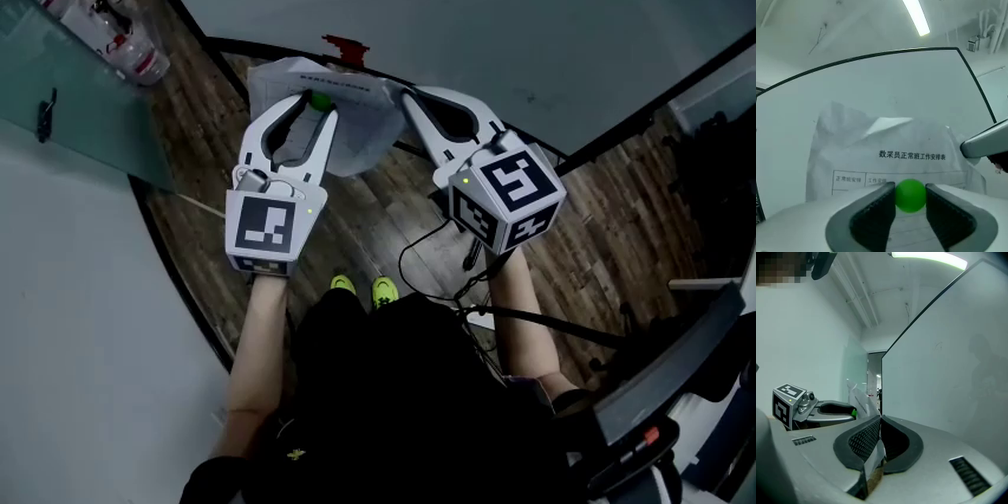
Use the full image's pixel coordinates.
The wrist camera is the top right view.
the spot at x=882, y=64 depth value (cm)	50
the spot at x=870, y=200 observed depth (cm)	7
deeper of the spot at x=972, y=35 and the green ball near x=911, y=195	spot at x=972, y=35
distance camera to the spot at x=828, y=50 (cm)	235
